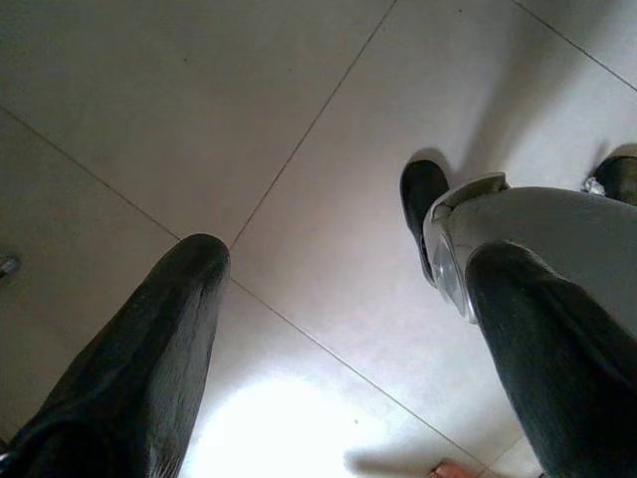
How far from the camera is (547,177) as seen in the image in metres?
0.576

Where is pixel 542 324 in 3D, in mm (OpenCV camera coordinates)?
(38, 15, 70)

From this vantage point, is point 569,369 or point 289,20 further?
point 289,20

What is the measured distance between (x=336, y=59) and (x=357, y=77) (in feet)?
0.124

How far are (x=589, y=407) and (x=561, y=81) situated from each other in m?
0.623

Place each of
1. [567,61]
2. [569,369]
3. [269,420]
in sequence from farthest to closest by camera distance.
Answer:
[269,420] → [567,61] → [569,369]

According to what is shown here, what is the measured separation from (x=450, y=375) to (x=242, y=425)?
14.68 inches

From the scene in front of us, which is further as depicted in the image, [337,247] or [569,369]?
[337,247]

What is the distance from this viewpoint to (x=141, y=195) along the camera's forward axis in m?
0.651

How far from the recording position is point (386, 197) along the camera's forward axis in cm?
59.8

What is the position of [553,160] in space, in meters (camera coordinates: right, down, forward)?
(0.329, -0.107, 0.570)

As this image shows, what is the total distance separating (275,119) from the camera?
1.944 ft

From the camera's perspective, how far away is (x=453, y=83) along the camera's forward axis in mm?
562

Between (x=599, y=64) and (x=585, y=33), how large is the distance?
0.046 metres

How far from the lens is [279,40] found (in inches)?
22.28

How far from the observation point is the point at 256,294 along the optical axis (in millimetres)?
659

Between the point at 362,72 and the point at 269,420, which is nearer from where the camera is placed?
the point at 362,72

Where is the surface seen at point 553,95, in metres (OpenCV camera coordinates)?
(0.322, -0.196, 0.558)

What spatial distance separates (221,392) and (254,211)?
331 millimetres

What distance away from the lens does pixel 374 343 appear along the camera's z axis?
2.144ft

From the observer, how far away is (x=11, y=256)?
2.377 feet

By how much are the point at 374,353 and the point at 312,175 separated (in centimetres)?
30.3

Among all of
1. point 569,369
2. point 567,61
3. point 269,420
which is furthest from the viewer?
point 269,420
